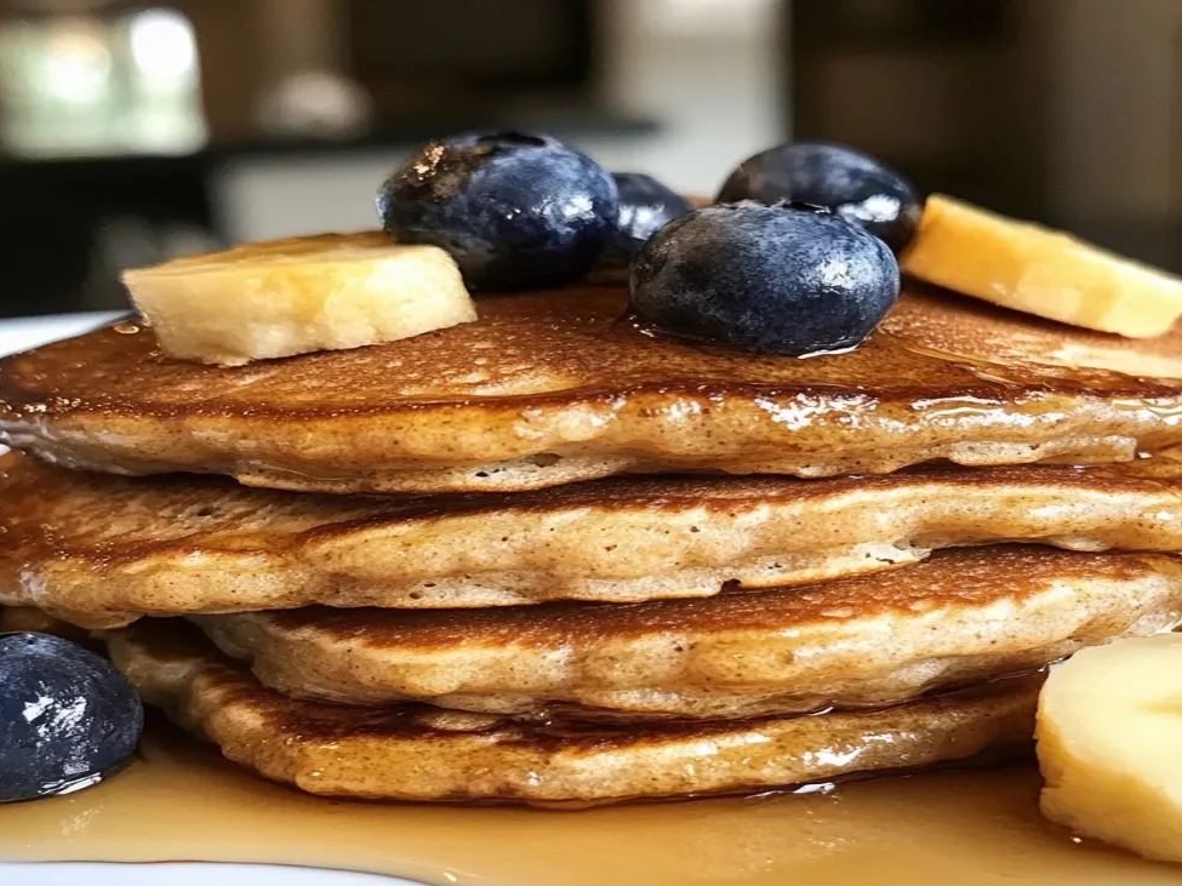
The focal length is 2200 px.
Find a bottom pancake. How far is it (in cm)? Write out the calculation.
Location: (548, 744)
Edges: (148, 701), (1021, 744)
Span in the image = sqrt((1021 - 148)^2 + (744 - 701)^2) = 874 px
Physical span ≈ 5.9 cm
Depth = focal length * physical span / span in the image = 2200 * 5.9 / 874 = 14.9 cm
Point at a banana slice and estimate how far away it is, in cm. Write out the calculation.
Location: (297, 297)
Edges: (137, 306), (466, 289)
Span in the image = sqrt((466 - 137)^2 + (306 - 289)^2) = 329 px
Physical span ≈ 2.3 cm
Depth = focal length * physical span / span in the image = 2200 * 2.3 / 329 = 15.4 cm
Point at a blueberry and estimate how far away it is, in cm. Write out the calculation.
Location: (763, 278)
Edges: (629, 275), (900, 284)
Span in the image = sqrt((900 - 629)^2 + (284 - 275)^2) = 271 px
Physical span ≈ 1.8 cm
Depth = focal length * physical span / span in the image = 2200 * 1.8 / 271 = 14.6 cm
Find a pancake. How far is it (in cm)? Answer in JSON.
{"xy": [567, 532], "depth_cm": 14.4}
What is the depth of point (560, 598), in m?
0.146
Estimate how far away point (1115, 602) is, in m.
0.150
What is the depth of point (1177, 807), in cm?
13.3
